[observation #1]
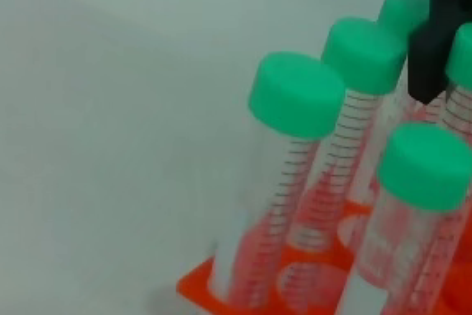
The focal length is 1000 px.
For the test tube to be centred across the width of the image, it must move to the left.
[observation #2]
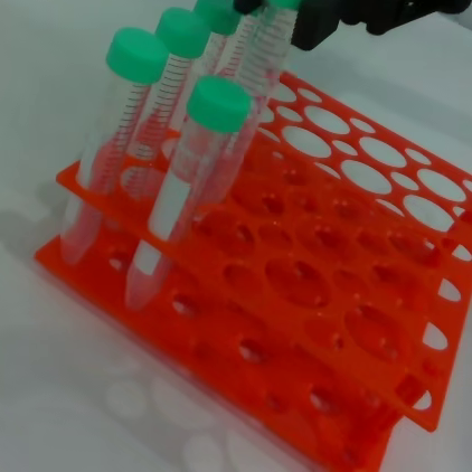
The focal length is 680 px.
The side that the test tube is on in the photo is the left.
